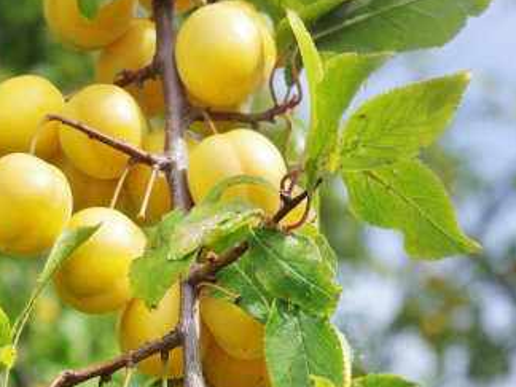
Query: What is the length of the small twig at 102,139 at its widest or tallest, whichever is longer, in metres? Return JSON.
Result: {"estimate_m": 0.035}
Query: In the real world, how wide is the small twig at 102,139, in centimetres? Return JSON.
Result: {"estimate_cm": 0.2}
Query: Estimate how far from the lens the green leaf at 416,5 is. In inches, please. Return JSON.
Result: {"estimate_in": 17.2}
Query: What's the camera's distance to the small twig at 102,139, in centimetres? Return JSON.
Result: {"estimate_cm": 40.6}
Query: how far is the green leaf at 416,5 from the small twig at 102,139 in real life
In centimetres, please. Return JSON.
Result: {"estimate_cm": 10.2}
